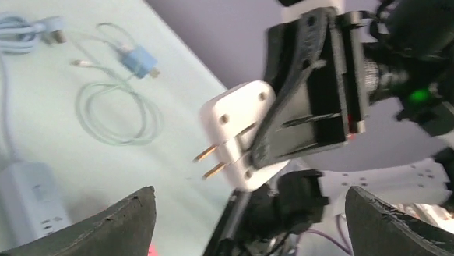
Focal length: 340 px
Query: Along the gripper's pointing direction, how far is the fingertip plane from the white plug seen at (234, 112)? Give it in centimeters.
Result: 7.8 centimeters
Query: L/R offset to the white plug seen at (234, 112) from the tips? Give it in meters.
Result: left 0.011 meters
